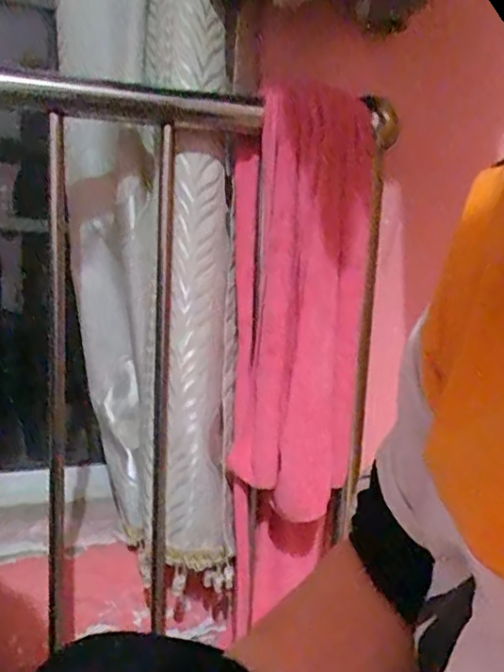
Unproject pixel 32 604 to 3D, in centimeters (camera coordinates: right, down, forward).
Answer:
(-29.7, 36.3, 81.2)

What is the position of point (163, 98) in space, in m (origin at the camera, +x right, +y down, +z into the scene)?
(-0.104, -0.278, 0.716)

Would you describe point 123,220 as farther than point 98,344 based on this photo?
No

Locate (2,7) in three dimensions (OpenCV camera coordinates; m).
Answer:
(-0.299, -0.393, 0.729)

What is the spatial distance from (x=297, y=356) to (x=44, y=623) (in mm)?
502

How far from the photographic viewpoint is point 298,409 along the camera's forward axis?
75.5cm

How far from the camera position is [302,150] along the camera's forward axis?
768 millimetres

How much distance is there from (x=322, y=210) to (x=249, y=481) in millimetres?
360

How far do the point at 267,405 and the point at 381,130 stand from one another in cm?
38.7

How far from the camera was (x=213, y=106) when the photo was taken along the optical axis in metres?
0.764

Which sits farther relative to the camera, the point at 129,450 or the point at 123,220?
the point at 129,450

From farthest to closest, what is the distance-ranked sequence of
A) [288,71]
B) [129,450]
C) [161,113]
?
[129,450]
[288,71]
[161,113]

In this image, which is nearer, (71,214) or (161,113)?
(161,113)

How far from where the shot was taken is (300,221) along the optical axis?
763 millimetres

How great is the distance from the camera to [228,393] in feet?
2.619

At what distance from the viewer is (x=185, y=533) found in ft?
2.599

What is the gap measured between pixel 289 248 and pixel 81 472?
49.9 cm

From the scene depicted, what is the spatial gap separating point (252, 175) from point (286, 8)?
223 millimetres

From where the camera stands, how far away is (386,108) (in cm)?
79.0

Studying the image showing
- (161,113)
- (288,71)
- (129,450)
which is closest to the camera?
(161,113)

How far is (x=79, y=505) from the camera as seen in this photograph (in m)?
0.920

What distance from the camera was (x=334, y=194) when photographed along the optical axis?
79.0 cm

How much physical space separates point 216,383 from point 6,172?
55.4 cm
